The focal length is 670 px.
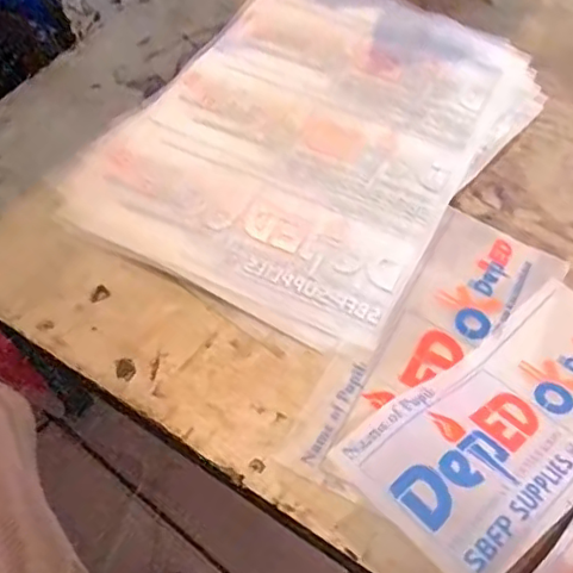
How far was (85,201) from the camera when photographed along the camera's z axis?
0.515 m

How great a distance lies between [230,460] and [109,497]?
44.5 centimetres

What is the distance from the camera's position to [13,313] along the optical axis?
1.562 feet

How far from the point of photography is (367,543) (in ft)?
1.213

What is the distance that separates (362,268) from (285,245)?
0.060 m

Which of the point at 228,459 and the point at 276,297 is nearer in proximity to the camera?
the point at 228,459

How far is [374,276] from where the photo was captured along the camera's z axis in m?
0.476

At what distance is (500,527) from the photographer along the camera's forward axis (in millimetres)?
335

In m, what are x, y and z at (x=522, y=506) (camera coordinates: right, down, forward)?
(0.124, 0.116, 0.344)

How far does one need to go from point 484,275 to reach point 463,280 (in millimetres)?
17

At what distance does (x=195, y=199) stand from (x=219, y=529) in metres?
0.420

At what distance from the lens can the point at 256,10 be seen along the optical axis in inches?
25.58

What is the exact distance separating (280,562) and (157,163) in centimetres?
45.9

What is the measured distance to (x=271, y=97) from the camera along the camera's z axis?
1.913 feet

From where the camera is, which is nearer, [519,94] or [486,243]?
[486,243]

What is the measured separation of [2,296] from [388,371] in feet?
0.912

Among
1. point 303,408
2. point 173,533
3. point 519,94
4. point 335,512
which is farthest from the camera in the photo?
point 173,533

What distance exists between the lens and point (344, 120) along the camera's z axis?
1.849 ft

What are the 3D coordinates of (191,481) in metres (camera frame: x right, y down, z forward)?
(-0.112, 0.230, 0.784)

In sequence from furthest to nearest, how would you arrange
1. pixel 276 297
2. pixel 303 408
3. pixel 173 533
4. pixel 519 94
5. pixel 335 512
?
pixel 173 533
pixel 519 94
pixel 276 297
pixel 303 408
pixel 335 512

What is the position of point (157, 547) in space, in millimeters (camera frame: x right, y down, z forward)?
(-146, 296, 755)

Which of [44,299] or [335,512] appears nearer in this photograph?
[335,512]

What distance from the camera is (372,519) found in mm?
375
